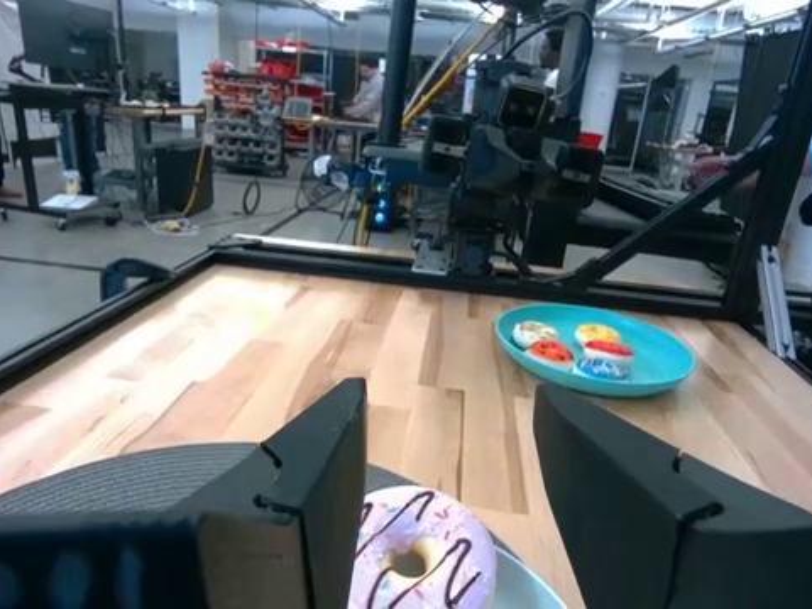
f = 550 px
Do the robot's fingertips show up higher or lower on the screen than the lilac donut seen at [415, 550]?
Higher.
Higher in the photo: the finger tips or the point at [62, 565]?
The finger tips.
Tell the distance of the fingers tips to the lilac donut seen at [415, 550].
7.2 in.
